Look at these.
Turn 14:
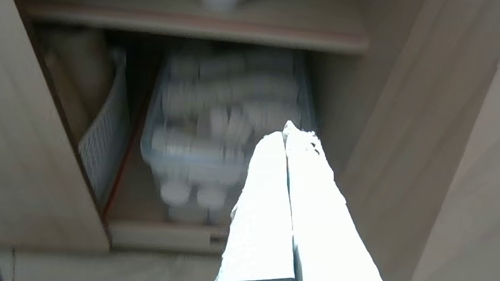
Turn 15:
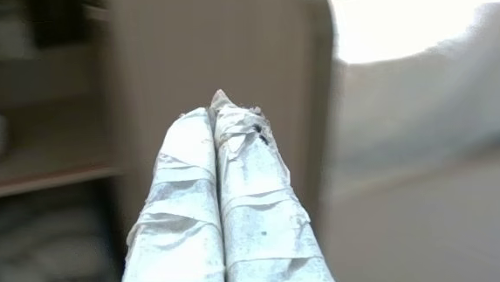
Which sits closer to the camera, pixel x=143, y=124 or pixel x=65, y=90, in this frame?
Pixel x=143, y=124
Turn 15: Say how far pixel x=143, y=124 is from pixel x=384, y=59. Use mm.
426 mm
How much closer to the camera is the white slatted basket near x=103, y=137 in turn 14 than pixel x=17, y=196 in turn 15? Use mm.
377 mm
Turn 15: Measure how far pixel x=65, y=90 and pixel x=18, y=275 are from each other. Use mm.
345 mm
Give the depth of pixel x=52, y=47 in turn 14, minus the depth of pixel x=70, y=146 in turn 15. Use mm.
-248 mm
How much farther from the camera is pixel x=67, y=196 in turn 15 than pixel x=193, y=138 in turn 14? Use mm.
468 mm
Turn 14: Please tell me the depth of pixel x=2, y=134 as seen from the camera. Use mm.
467 mm
